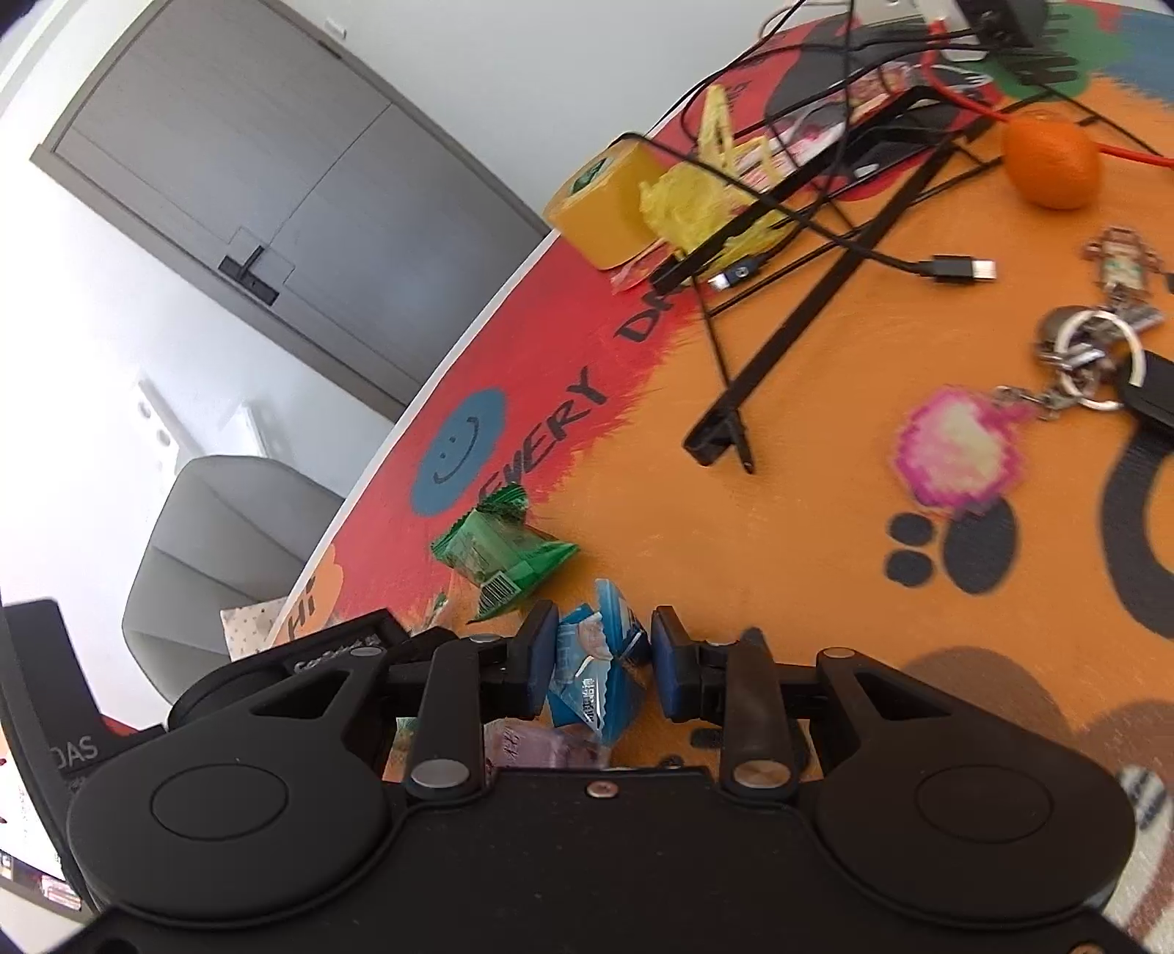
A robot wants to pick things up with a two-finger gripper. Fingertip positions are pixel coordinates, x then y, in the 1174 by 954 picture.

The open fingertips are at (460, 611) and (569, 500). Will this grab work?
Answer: Yes

